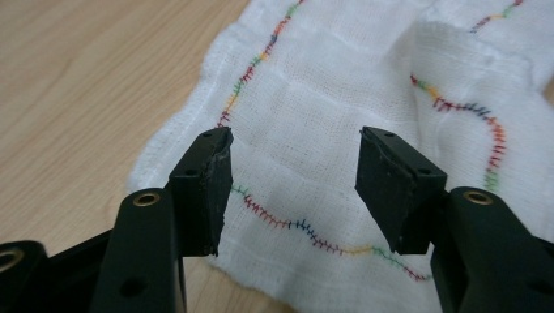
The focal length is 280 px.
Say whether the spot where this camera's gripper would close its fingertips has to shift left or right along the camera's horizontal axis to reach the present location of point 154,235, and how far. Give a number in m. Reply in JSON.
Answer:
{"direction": "left", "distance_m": 0.031}

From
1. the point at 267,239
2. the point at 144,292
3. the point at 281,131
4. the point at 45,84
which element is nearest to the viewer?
the point at 144,292

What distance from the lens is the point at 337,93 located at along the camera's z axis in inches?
6.48

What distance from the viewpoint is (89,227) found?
133 millimetres

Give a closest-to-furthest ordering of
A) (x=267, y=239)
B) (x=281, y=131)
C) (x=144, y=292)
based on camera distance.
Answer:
1. (x=144, y=292)
2. (x=267, y=239)
3. (x=281, y=131)

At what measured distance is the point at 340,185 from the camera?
0.138 m

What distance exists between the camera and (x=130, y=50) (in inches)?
7.31

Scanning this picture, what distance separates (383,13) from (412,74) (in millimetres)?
65

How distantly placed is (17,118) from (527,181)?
256 millimetres

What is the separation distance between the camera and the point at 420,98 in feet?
0.499

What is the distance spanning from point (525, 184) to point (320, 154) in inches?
3.32

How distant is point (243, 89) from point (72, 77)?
109mm

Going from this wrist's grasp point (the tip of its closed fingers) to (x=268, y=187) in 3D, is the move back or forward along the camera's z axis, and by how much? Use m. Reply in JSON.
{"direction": "forward", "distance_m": 0.032}

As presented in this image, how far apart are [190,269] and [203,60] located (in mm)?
124

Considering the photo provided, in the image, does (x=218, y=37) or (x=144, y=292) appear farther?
(x=218, y=37)

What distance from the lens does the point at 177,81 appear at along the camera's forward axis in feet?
0.565

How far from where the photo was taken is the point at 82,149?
5.99 inches

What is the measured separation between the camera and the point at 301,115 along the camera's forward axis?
0.518ft

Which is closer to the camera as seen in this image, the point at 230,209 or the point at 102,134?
the point at 230,209

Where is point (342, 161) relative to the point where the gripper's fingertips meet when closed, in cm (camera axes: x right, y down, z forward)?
(2.9, 0.7, 3.7)

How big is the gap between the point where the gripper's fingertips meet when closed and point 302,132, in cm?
4.7

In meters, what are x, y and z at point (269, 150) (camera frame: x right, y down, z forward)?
(-0.004, -0.003, 0.149)

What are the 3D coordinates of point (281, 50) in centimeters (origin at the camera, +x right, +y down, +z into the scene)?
(0.3, -6.8, 18.1)

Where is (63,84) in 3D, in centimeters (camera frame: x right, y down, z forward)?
(-13.2, -4.5, 17.4)

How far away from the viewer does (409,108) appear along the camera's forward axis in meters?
0.158

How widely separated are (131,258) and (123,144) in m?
0.116

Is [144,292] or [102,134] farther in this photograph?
[102,134]
